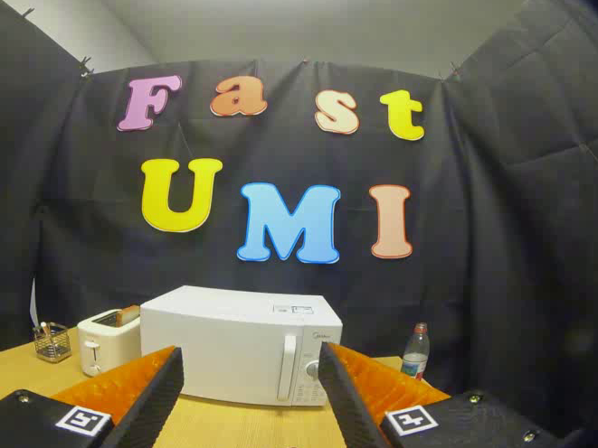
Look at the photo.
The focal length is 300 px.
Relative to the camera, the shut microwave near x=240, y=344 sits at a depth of 50.3 cm.
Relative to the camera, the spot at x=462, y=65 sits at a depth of 106.8 cm.
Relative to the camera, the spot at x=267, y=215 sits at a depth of 99.8 cm.
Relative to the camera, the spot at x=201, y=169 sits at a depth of 101.4 cm.
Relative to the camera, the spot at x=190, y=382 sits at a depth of 49.0 cm.
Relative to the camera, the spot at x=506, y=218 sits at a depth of 85.7 cm.
